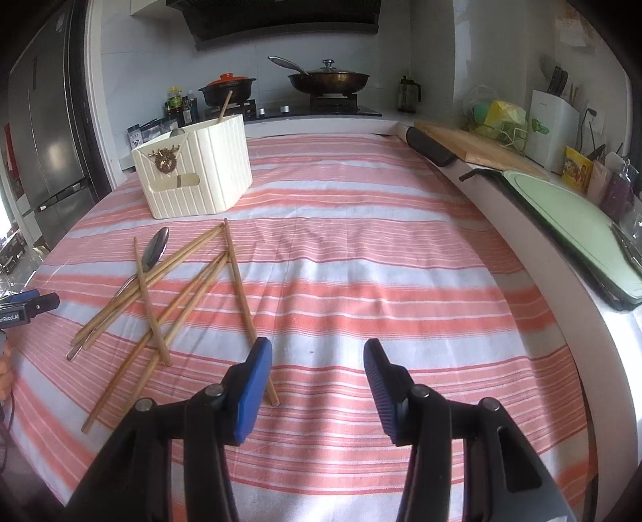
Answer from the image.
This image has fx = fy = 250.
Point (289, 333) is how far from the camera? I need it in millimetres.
177
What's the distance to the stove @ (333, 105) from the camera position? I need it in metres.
0.773
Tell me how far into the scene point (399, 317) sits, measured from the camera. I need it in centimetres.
18.5
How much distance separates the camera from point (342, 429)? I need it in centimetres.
12.5
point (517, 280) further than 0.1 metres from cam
Yes
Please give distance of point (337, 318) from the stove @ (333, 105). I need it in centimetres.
90.4
